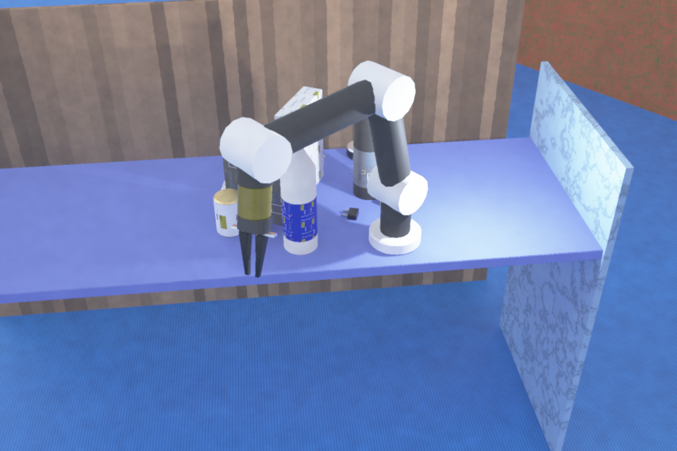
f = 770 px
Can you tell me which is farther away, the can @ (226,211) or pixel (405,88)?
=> the can @ (226,211)
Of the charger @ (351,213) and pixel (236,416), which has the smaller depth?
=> the charger @ (351,213)
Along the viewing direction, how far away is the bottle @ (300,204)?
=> about 1.86 m
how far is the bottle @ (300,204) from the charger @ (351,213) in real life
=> about 0.24 m
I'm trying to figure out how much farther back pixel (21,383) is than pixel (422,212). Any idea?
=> about 0.60 m
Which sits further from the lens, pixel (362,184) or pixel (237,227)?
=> pixel (362,184)
